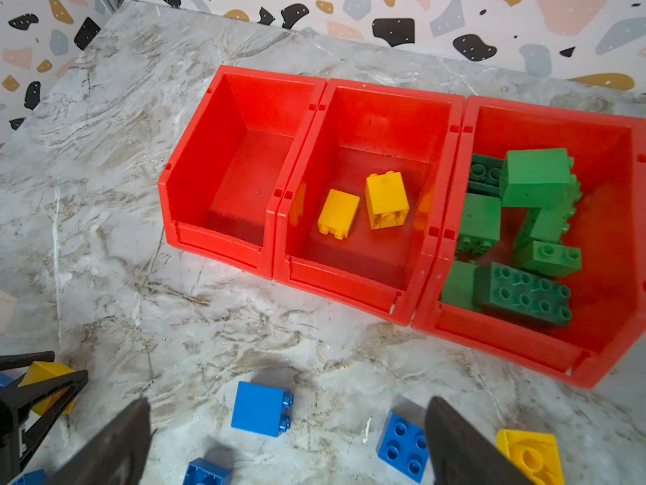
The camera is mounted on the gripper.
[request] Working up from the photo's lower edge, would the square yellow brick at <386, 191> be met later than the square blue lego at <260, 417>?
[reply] yes
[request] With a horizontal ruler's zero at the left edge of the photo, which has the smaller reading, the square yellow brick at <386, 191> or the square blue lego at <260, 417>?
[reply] the square blue lego
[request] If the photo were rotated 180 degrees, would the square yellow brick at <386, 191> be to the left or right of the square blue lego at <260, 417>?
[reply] left
